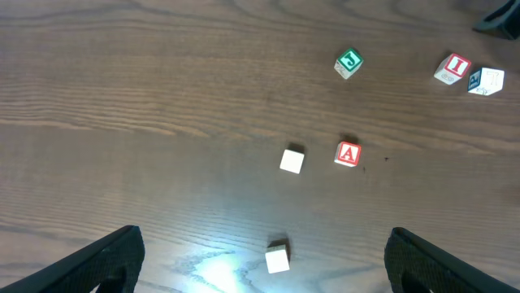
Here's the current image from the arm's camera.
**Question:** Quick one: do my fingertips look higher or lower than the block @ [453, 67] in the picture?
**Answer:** lower

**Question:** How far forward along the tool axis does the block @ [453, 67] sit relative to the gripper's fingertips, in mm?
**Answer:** 334 mm

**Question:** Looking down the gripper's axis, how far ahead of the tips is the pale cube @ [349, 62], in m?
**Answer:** 0.356 m

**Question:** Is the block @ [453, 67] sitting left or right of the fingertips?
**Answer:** right

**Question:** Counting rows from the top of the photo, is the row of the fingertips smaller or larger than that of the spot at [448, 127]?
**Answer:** larger

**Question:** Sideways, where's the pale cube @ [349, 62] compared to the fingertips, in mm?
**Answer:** right: 137 mm

